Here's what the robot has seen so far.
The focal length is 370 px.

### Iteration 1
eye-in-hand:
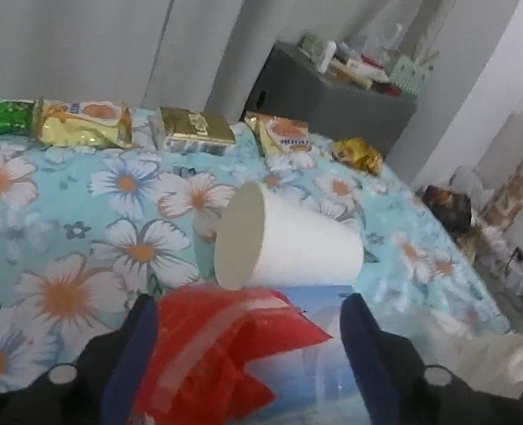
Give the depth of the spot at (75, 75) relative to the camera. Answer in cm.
74 centimeters

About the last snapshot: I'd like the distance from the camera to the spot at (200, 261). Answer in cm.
22 centimeters


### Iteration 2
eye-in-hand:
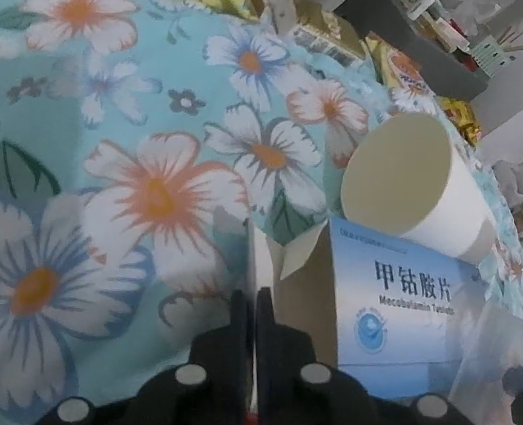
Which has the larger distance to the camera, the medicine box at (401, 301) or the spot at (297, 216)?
the spot at (297, 216)


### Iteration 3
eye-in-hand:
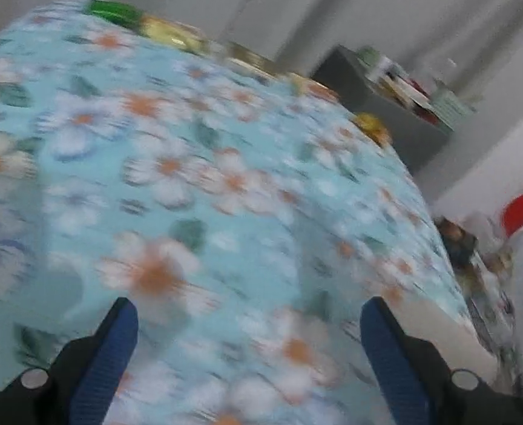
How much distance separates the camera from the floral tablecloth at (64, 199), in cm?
19 centimeters

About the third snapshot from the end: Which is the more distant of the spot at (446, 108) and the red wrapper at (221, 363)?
the spot at (446, 108)

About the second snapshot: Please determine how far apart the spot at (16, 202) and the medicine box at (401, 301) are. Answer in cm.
14 centimeters


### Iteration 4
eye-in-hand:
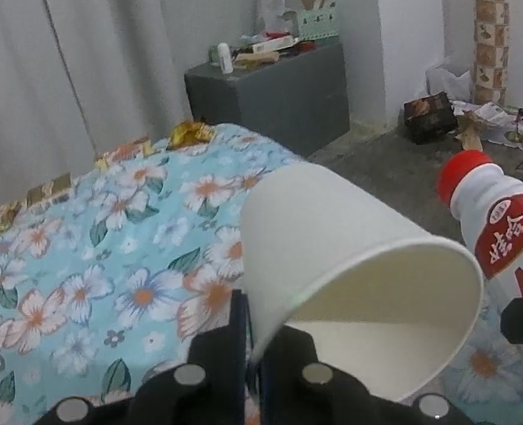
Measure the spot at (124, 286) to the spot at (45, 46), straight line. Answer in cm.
85 centimeters

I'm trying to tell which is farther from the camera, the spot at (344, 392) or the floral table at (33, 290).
the floral table at (33, 290)

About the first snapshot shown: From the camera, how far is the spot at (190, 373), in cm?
12 centimeters


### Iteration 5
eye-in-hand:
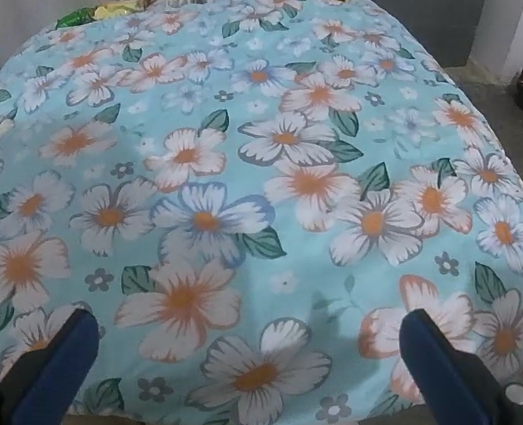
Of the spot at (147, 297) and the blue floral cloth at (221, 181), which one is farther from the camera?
the blue floral cloth at (221, 181)

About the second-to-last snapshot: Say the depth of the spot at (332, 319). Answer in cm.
14 centimeters

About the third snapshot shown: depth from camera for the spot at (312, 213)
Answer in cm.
31 centimeters

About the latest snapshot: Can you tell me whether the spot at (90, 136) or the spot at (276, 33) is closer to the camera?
the spot at (90, 136)

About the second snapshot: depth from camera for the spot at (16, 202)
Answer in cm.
9 centimeters

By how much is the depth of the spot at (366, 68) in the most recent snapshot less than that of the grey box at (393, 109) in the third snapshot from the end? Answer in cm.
78 centimeters

